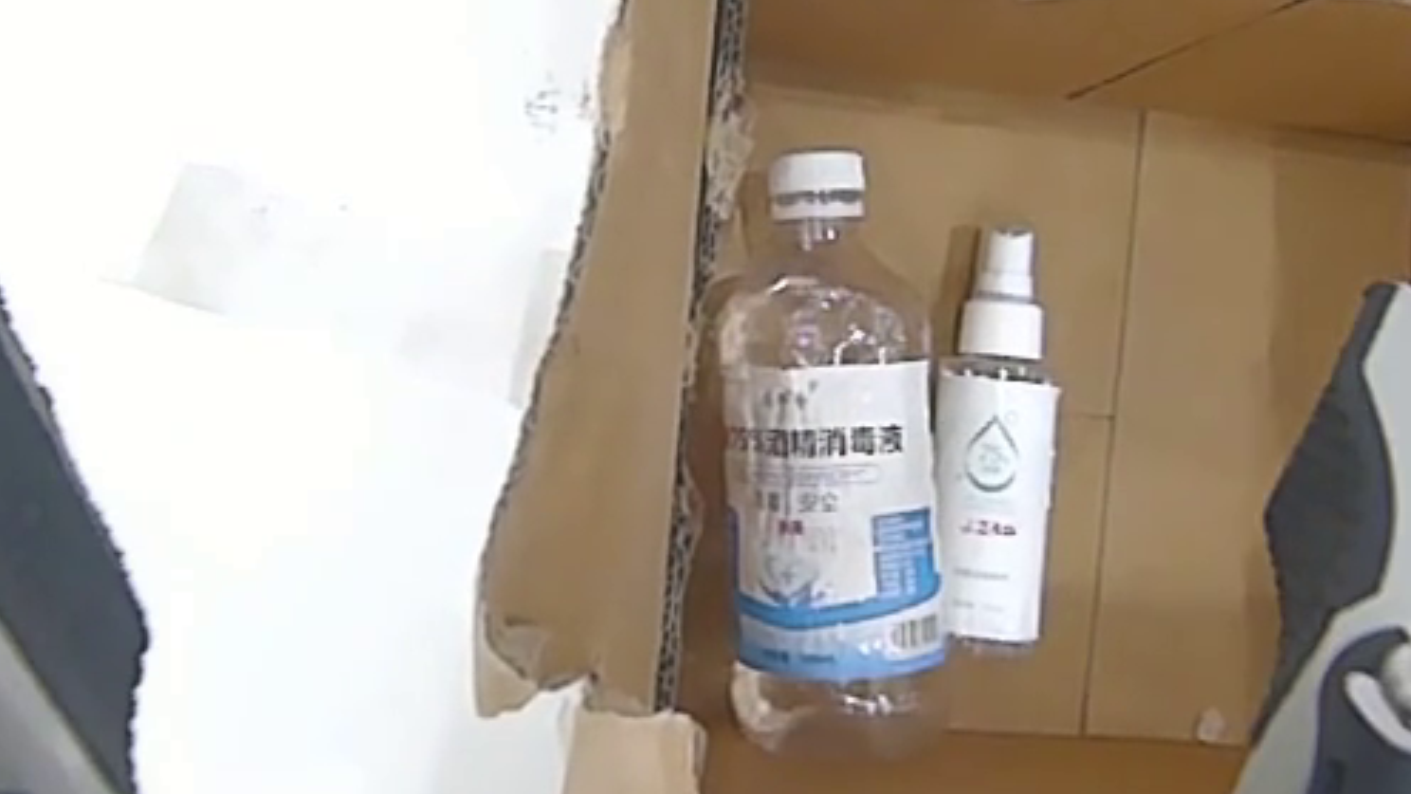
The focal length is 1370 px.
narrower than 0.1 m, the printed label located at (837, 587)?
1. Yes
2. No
1
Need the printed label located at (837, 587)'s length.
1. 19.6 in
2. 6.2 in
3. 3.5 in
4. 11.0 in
3
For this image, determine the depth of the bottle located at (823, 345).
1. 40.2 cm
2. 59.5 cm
1
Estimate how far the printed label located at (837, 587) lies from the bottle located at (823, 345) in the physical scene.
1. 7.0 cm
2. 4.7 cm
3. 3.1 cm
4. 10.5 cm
1
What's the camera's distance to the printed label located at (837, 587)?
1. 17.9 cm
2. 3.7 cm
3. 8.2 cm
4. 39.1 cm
4
